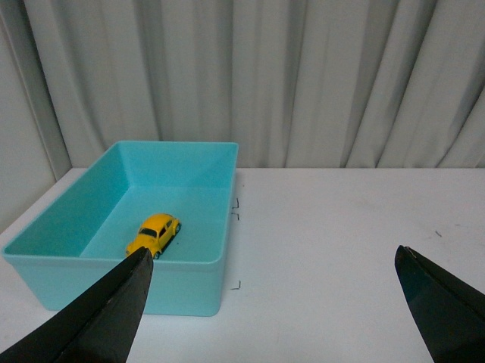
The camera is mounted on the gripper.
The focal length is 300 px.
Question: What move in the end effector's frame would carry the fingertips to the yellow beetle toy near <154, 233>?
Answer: 0.130 metres to the left, 0.199 metres down, 0.255 metres forward

